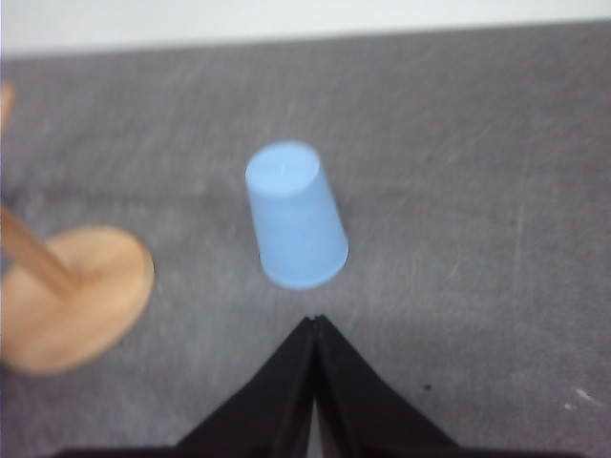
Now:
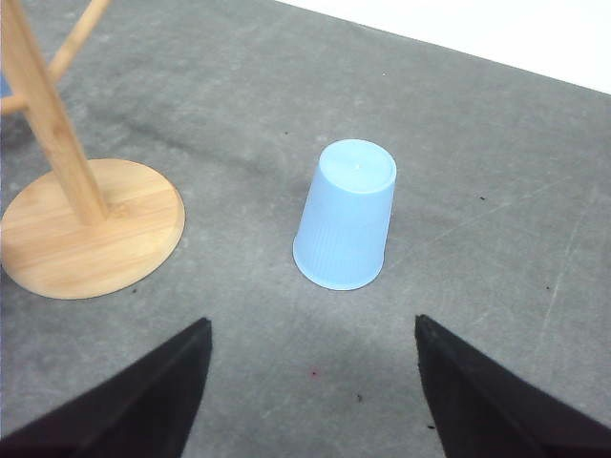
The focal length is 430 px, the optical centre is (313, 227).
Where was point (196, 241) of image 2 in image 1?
[168, 283]
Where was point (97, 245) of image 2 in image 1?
[76, 315]
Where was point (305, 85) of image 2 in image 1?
[239, 109]
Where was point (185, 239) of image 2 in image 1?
[158, 284]
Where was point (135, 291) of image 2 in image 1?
[121, 344]
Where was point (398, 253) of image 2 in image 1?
[361, 234]
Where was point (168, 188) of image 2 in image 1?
[130, 243]
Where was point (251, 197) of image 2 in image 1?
[211, 226]
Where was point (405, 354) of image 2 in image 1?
[388, 326]
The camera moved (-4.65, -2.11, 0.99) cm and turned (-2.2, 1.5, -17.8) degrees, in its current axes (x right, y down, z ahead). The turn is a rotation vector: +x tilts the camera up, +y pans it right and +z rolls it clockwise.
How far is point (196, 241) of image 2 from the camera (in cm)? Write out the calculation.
Match in image 1: (168, 283)
Lens distortion: small
With the camera's turn undone = (168, 283) rotated by (2.2, -1.5, 17.8) degrees = (148, 218)
Disparity in x = 148 - 196 = -48 px
Pixels from centre = 148 - 313 = -165 px
Depth = (focal length · move right - pixels from centre · move ahead) / disparity = (430 · (-4.65) - (-165) · 0.99) / (-48) = (-1999.5 - (-163.35)) / (-48) = -1836.15 / (-48) = 38.3 cm
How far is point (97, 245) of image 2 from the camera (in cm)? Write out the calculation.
Match in image 1: (76, 315)
Lens distortion: small
With the camera's turn undone = (76, 315) rotated by (2.2, -1.5, 17.8) degrees = (49, 220)
Disparity in x = 49 - 97 = -48 px
Pixels from centre = 49 - 313 = -264 px
Depth = (focal length · move right - pixels from centre · move ahead) / disparity = (430 · (-4.65) - (-264) · 0.99) / (-48) = (-1999.5 - (-261.36)) / (-48) = -1738.14 / (-48) = 36.2 cm
